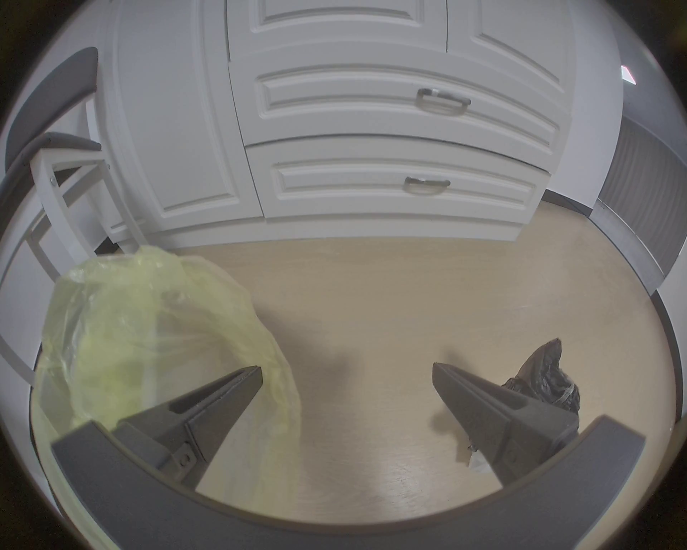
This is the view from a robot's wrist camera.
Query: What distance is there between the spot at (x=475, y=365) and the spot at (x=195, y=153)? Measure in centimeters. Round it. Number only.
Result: 71
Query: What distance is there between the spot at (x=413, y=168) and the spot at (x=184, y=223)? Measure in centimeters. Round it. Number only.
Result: 63
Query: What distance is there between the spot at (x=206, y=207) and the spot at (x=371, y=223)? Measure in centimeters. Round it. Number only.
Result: 45
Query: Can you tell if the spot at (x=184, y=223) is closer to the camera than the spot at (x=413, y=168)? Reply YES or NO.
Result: NO
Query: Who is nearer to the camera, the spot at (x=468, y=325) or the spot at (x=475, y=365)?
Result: spot at (x=475, y=365)
